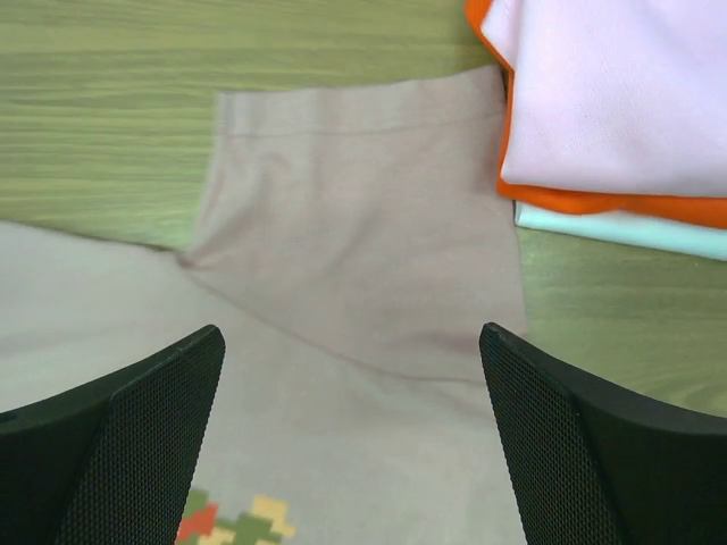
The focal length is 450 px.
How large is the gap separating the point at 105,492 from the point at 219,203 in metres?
0.203

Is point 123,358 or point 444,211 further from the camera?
point 123,358

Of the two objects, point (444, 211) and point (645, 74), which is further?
point (444, 211)

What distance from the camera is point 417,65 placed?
9.88 inches

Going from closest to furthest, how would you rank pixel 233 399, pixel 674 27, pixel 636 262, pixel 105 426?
pixel 105 426 < pixel 674 27 < pixel 636 262 < pixel 233 399

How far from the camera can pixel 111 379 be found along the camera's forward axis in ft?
0.320

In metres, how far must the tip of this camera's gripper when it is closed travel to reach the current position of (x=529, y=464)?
0.068

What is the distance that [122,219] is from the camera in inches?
10.62

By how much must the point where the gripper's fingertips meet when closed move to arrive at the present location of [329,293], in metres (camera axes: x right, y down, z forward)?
(-0.015, -0.009, 0.111)

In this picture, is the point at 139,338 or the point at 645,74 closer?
the point at 645,74

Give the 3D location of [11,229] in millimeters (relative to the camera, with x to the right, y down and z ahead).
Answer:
(-223, -28, 276)

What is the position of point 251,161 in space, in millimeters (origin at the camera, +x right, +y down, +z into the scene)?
(-68, -66, 261)

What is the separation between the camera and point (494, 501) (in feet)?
0.840

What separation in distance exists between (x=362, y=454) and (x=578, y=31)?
0.237 m

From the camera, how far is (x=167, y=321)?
0.270m

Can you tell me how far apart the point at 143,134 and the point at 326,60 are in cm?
11.8

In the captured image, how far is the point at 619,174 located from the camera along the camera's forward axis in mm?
185

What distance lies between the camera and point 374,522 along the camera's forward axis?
263 millimetres

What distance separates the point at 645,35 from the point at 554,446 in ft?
0.537

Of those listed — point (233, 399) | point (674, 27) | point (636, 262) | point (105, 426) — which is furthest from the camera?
point (233, 399)

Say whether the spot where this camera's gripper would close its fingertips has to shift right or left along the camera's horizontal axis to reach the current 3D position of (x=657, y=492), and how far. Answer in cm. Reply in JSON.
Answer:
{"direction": "right", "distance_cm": 4.5}

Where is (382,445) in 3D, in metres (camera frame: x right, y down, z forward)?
(0.009, 0.100, 0.261)

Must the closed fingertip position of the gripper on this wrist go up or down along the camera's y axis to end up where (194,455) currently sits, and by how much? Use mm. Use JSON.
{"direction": "down", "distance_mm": 31}

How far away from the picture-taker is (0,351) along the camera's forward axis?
0.280m

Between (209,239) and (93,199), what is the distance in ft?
0.257

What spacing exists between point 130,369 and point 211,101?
20.4 cm

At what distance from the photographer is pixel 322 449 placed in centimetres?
26.4
